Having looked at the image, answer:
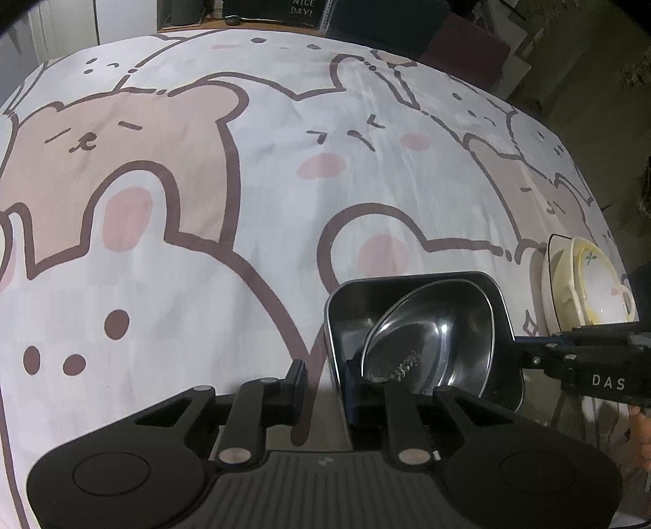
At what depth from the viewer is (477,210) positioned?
30.0cm

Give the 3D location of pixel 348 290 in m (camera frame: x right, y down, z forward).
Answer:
(0.013, -0.004, 0.169)

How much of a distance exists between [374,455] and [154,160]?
27.6 centimetres

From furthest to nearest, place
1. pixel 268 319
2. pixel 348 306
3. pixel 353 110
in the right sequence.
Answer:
pixel 353 110
pixel 268 319
pixel 348 306

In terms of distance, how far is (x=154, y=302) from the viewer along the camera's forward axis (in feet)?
0.601

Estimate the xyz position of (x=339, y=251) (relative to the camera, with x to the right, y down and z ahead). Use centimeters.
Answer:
(1.1, -3.5, 23.3)

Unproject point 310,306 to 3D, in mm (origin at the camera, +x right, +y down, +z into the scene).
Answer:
(-10, 6, 211)

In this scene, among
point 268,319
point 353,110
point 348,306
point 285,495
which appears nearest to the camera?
point 285,495

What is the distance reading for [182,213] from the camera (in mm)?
210

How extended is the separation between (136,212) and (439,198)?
0.928 feet

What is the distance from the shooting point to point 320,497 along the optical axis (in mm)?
47

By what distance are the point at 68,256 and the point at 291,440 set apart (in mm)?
216

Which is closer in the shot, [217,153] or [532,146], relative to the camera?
[217,153]

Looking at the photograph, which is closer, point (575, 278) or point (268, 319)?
point (268, 319)

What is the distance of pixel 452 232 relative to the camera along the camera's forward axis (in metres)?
0.275

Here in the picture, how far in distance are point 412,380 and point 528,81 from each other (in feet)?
10.846

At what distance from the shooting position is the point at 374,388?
10.7 centimetres

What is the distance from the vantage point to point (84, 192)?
0.192 metres

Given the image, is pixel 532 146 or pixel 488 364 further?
pixel 532 146

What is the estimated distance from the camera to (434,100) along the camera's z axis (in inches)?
14.89

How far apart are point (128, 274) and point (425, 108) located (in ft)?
1.373

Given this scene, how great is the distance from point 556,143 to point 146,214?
840 millimetres

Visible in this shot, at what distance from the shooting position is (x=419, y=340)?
17.5 centimetres
